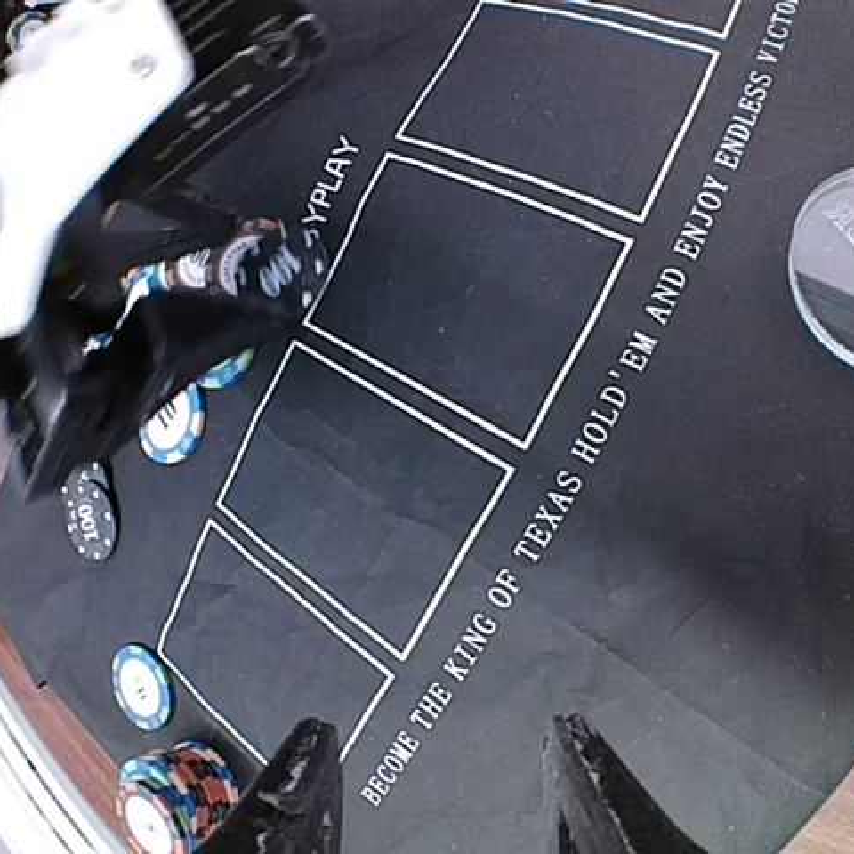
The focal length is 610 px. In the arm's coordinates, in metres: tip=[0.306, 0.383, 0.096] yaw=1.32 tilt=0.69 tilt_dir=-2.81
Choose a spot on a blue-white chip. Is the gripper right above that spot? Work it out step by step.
Blue-white chip: pixel (171, 435)
Spot straight below the gripper: (554, 651)
Gap right in the image ≈ -0.153 m
Gap up in the image ≈ 0.073 m
Image right, in the arm's axes = (cos(yaw), sin(yaw)) = (cos(1.32), sin(1.32)) = (0.248, 0.969)
Image up, in the arm's axes = (-sin(yaw), cos(yaw)) = (-0.969, 0.248)
Move = gap right · image right + gap up · image up = -0.153 · (0.248, 0.969) + 0.073 · (-0.969, 0.248) = (-0.109, -0.130) m
Goal = tip + move = (0.306, 0.383) + (-0.109, -0.130) = (0.197, 0.253) m
Distance to move = √((-0.109)² + (-0.130)²) = 0.170 m
Lined up (within 0.02 m)? 0.170 ≥ 0.02, so no
